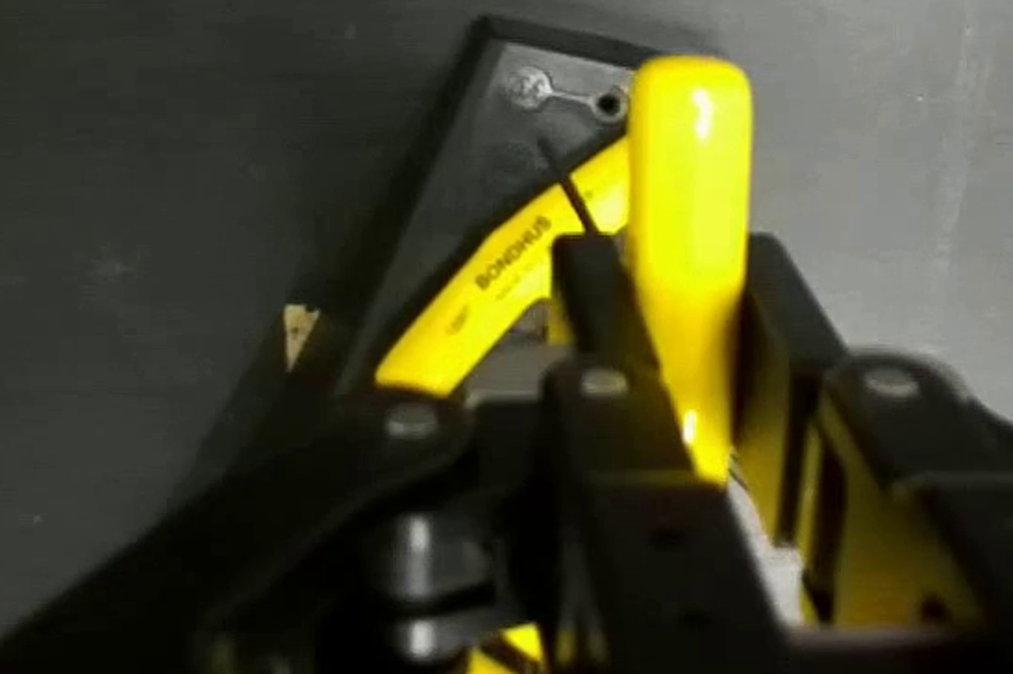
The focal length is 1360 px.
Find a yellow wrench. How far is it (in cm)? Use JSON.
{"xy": [689, 189], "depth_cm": 15.1}
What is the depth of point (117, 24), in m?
0.28
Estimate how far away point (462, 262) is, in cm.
28.5
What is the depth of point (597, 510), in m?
0.10
